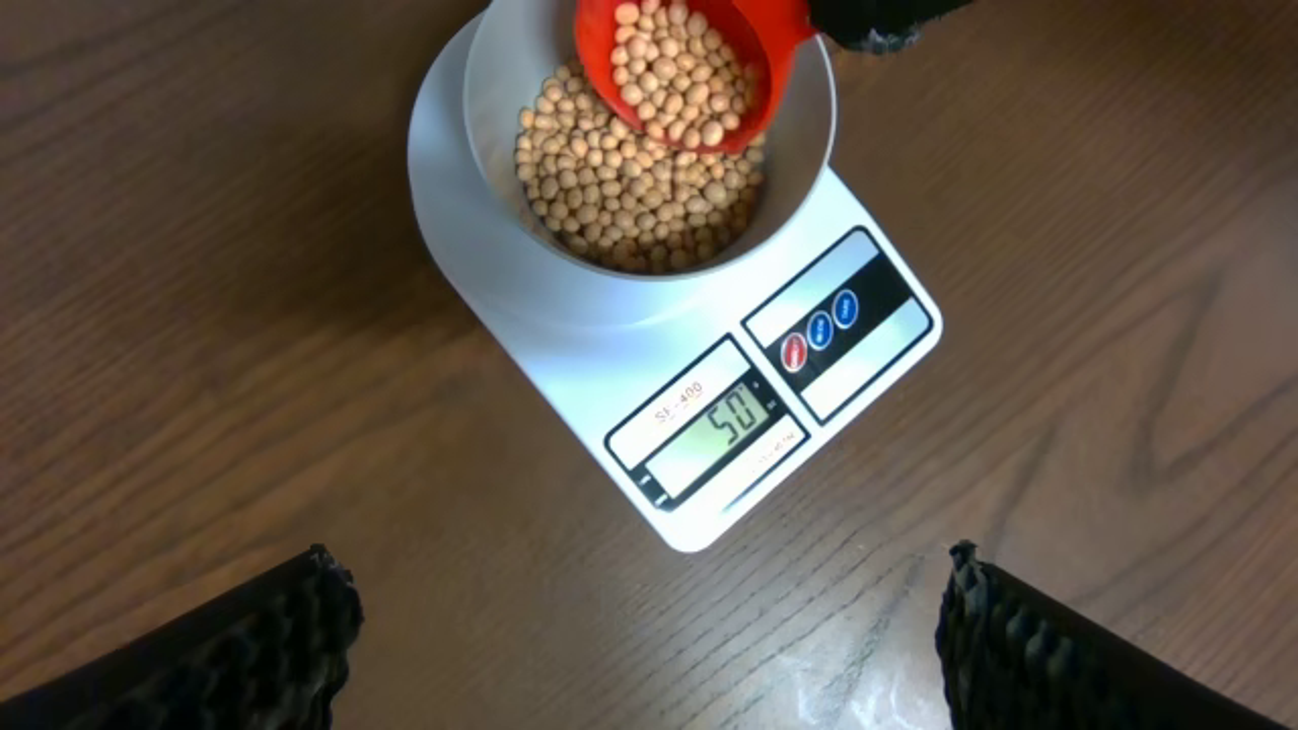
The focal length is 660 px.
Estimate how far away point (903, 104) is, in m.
0.30
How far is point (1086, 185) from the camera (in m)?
0.31
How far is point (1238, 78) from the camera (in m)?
0.32
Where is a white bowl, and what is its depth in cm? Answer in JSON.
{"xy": [520, 49], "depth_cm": 22.8}
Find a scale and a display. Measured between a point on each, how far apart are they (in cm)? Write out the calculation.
Scale: pixel (704, 374), depth ≈ 26.5 cm
Display: pixel (737, 414), depth ≈ 26.7 cm
Difference across the image ≈ 2.1 cm
Depth difference = 26.7 - 26.5 = 0.2 cm
Straight-line distance = sqrt(difference across the image^2 + depth difference^2) = sqrt(2.1^2 + 0.2^2) = 2.1 cm
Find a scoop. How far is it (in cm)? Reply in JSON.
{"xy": [767, 37], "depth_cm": 17.3}
